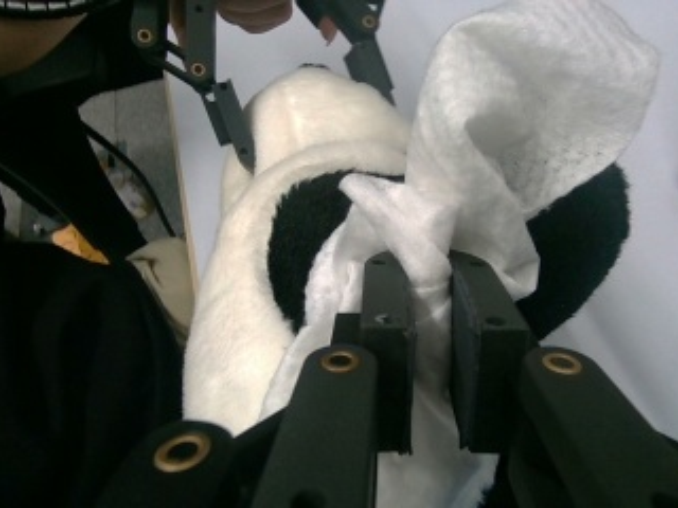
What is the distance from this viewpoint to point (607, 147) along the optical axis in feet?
0.320

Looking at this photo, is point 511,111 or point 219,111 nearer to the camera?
point 511,111

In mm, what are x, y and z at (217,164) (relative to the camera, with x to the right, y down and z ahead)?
(-96, -72, 374)

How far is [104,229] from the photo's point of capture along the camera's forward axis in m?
0.605

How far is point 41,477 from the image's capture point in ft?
1.028

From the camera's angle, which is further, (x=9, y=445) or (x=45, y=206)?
(x=45, y=206)

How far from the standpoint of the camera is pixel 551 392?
2.34 inches

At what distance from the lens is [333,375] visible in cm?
6.7

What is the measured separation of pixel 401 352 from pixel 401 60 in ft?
1.157

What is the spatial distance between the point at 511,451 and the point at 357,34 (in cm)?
18.6

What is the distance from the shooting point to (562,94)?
9.2 centimetres

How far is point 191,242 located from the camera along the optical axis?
0.344 m

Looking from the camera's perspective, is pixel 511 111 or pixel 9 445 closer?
pixel 511 111

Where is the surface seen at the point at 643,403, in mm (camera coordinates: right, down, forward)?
(145, 71, 207)

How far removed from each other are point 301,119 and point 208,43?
5.0 centimetres

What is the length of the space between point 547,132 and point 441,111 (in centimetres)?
2.9

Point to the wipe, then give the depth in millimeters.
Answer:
(520,117), 94 millimeters

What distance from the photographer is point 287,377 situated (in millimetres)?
93
